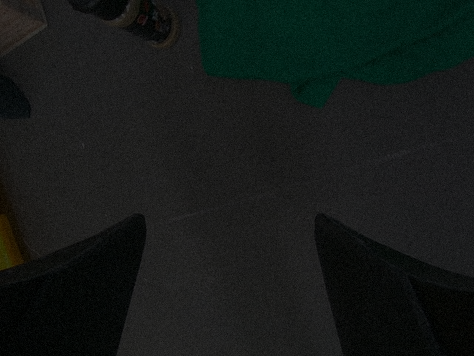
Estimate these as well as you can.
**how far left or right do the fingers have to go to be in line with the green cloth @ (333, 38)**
The TCP must translate sideways to align with the green cloth @ (333, 38), by 83 millimetres right.

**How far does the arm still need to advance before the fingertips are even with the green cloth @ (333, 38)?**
Projected onto the approach axis, the distance from the fingertips to the green cloth @ (333, 38) comes to 159 millimetres.

